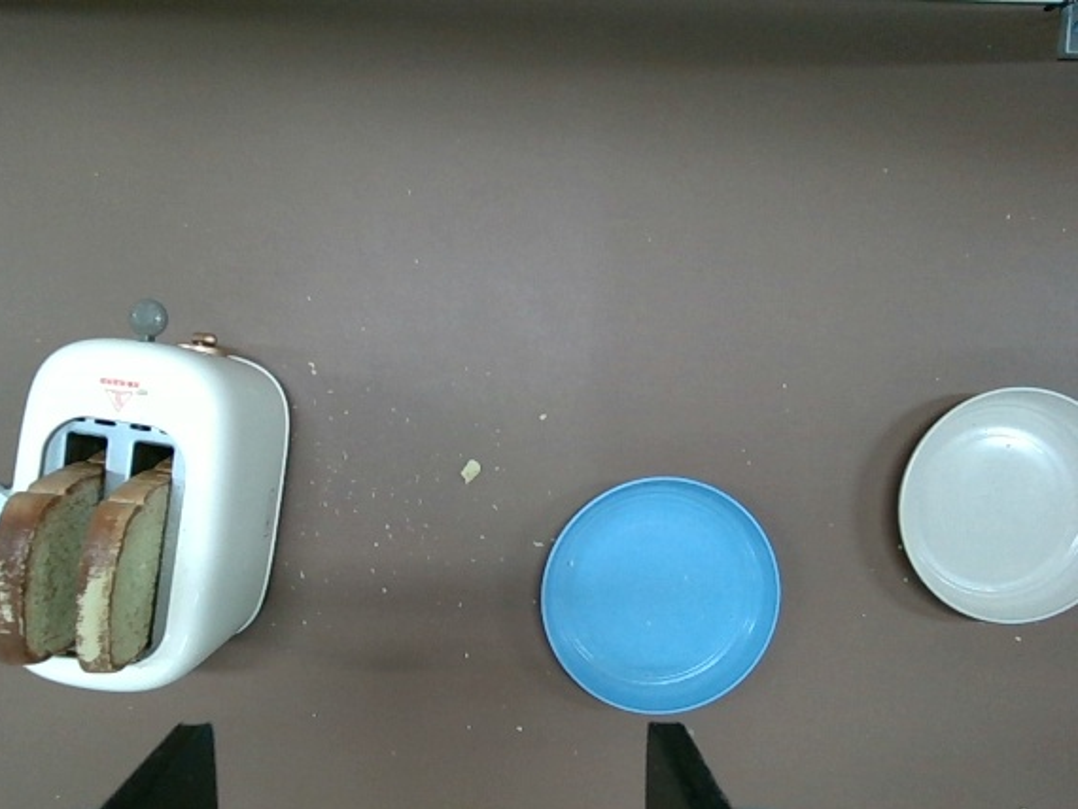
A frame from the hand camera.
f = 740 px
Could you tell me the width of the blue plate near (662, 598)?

It measures about 7.8 in.

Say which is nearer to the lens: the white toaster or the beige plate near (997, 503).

Going with the white toaster.

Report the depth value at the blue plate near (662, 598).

That's 24.3 in.

